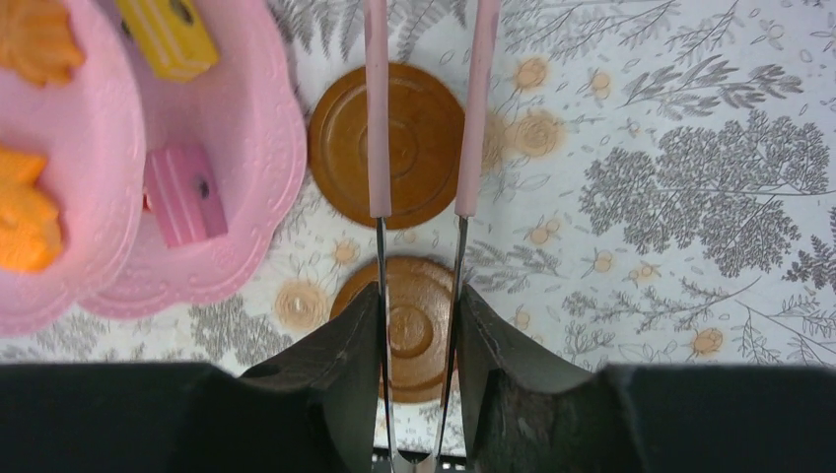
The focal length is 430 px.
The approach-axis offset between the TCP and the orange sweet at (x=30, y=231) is 4.7 cm.
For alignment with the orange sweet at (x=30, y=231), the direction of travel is left.
